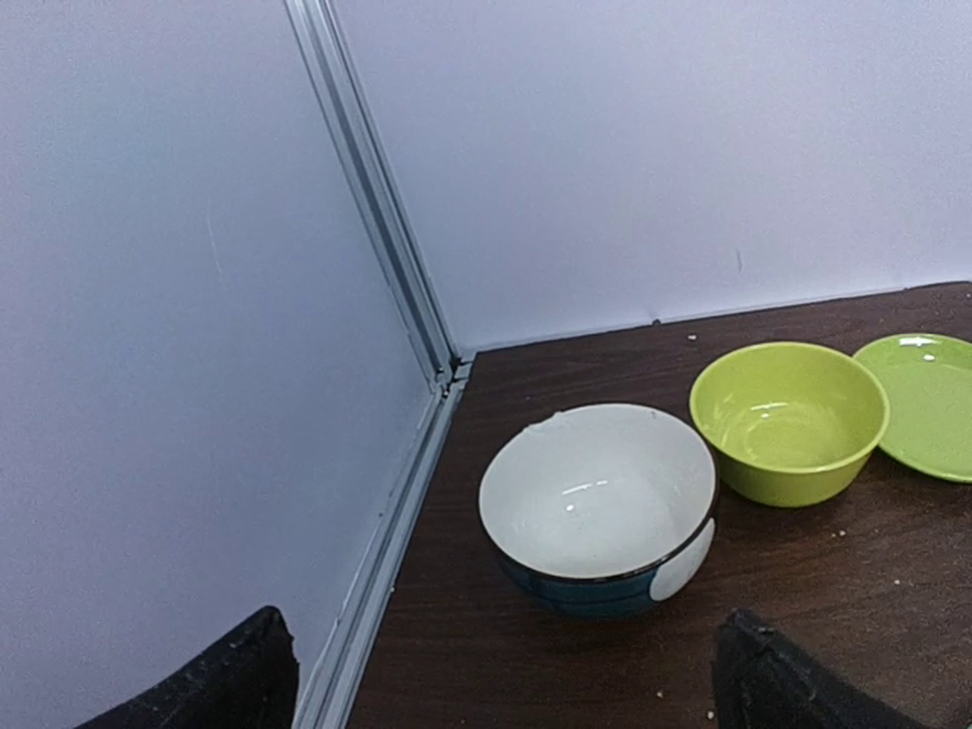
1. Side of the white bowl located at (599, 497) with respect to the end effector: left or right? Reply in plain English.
It's right for the white bowl located at (599, 497).
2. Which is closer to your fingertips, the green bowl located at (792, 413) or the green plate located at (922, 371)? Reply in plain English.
The green bowl is closer.
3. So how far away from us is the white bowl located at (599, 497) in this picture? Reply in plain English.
Roughly 26.8 cm from the viewpoint.
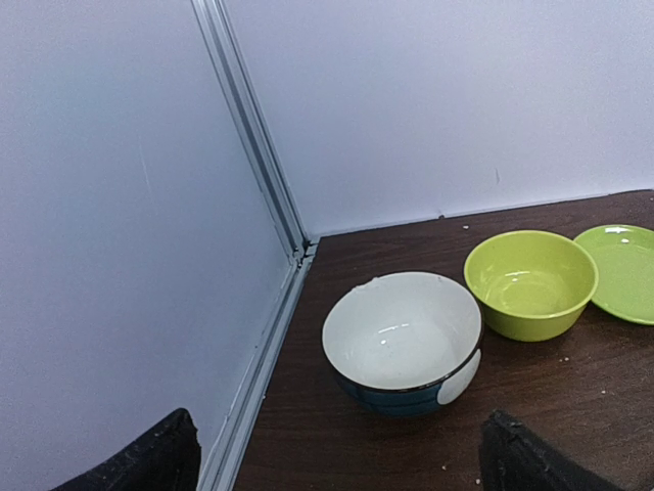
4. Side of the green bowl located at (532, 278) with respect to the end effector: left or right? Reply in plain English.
It's right for the green bowl located at (532, 278).
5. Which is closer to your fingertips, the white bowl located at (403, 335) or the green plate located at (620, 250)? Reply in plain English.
The white bowl is closer.
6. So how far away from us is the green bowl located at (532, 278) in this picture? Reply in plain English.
Roughly 28.5 cm from the viewpoint.
